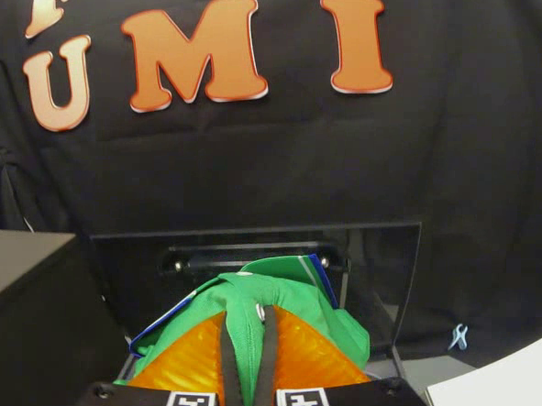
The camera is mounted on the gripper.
Q: is the small light clip at (459, 336) more distant from the lens than the dark bar-shaped handle at (205, 260)
A: Yes.
Q: Please estimate how far the dark bar-shaped handle at (205, 260) lies from the small light clip at (459, 336).
A: About 47.3 in.
Q: the depth at the spot at pixel (459, 229)?
A: About 32.2 in.
Q: What's the camera depth reading for the spot at pixel (408, 178)?
A: About 30.6 in.
Q: Estimate how far from the lens the spot at pixel (159, 27) is.
A: About 25.7 in.
